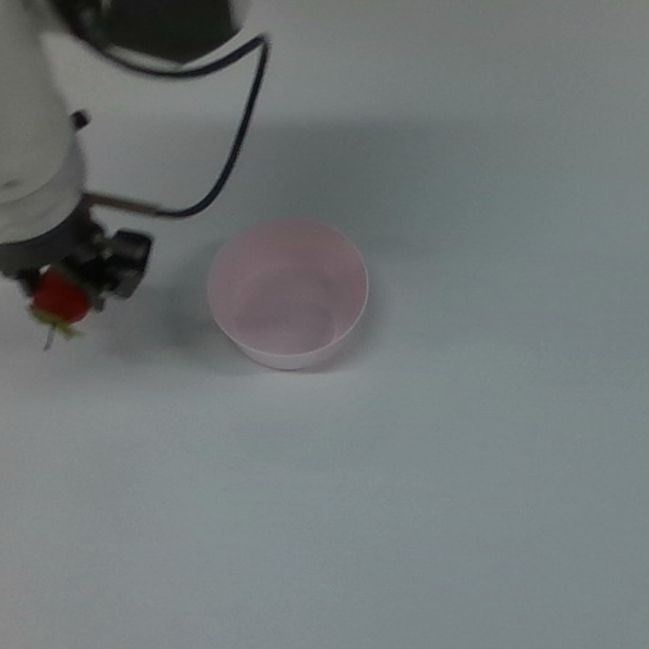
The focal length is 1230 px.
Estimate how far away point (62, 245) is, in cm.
71.9
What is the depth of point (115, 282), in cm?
79.4
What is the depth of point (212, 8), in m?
0.60
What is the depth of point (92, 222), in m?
0.75
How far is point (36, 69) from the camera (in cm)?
56.8
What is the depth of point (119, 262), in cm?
77.8
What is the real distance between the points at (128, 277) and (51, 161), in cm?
15.8
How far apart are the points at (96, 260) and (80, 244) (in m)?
0.08
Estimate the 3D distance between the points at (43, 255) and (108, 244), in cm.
5.7
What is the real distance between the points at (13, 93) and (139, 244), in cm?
21.8
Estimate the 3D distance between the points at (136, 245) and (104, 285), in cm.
5.8
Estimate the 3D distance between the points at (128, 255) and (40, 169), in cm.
14.4
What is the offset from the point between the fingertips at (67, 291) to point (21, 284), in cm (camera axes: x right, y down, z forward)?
-2.3, -0.2, -2.9
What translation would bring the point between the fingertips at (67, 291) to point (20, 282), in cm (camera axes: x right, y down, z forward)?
-2.2, -0.3, -3.3
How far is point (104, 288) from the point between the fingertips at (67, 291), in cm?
5.3
